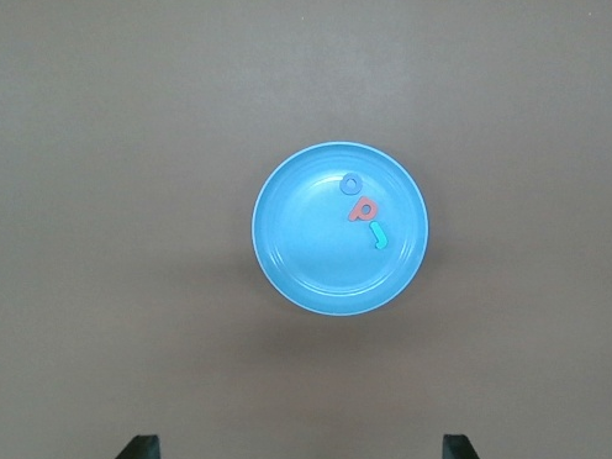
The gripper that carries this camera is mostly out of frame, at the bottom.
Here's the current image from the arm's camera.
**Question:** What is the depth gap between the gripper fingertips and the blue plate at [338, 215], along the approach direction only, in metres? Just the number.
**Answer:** 0.396

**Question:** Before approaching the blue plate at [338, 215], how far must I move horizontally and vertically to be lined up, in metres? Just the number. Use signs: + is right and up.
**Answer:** [0.016, 0.084]

